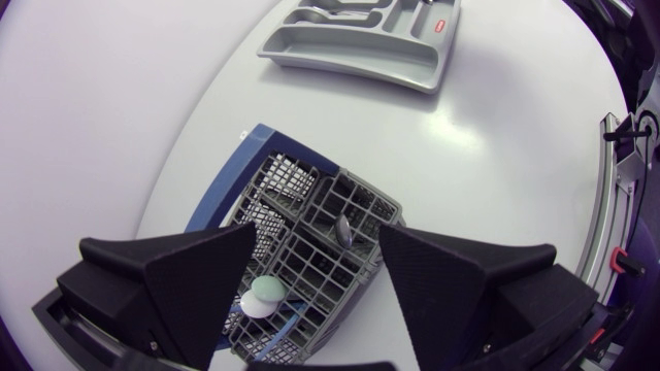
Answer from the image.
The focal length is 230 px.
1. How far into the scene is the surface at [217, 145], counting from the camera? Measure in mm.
About 475 millimetres.
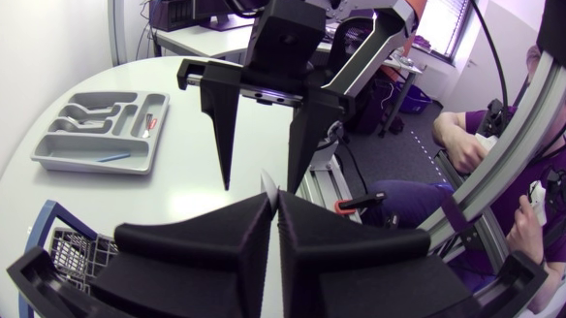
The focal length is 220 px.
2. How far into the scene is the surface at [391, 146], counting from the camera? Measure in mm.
About 1854 millimetres.
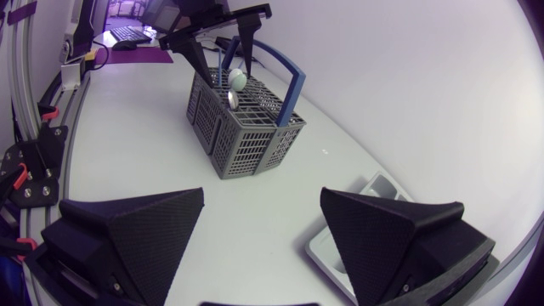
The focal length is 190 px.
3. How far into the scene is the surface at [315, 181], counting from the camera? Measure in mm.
About 425 millimetres.
